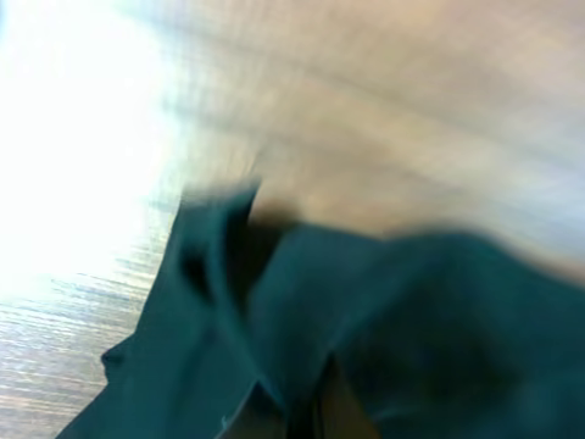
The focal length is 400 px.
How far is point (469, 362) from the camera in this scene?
0.24 m

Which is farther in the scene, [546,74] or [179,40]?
[546,74]

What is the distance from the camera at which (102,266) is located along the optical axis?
0.21 meters

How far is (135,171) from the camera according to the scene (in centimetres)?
21.0

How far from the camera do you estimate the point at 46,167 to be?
0.665ft

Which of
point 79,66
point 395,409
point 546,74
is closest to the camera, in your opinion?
point 79,66

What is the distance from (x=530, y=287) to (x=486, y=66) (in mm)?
143

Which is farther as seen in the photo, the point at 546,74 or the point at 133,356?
the point at 546,74

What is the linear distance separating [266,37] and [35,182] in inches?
5.61

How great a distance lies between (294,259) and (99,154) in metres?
0.12

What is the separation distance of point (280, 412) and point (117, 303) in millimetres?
173

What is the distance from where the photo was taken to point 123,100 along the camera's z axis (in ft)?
0.68

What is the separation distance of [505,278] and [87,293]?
0.24 m

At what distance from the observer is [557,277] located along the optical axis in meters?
0.26

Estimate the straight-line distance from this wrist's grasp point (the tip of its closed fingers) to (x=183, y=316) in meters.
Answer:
0.13

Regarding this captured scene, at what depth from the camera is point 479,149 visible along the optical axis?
0.804ft

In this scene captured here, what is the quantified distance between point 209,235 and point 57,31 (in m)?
0.13

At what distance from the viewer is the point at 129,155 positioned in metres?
0.21

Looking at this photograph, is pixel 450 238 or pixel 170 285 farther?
pixel 450 238

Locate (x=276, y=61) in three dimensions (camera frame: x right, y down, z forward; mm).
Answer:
(-9, -88, 221)

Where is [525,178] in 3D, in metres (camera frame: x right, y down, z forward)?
(0.152, -0.027, 0.251)

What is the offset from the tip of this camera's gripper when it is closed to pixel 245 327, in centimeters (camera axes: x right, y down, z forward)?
(-2.6, 2.2, 11.0)

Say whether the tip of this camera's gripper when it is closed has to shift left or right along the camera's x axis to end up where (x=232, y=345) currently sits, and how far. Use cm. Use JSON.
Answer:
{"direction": "left", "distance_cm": 3.3}

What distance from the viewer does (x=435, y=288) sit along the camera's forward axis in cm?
23.3

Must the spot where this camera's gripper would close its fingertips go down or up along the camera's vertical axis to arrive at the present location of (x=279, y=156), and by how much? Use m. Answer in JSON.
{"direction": "up", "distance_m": 0.069}

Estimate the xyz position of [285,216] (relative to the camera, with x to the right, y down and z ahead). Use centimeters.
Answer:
(-0.4, -0.2, 22.4)

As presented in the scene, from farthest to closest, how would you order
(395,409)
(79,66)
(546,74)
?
(546,74) > (395,409) > (79,66)
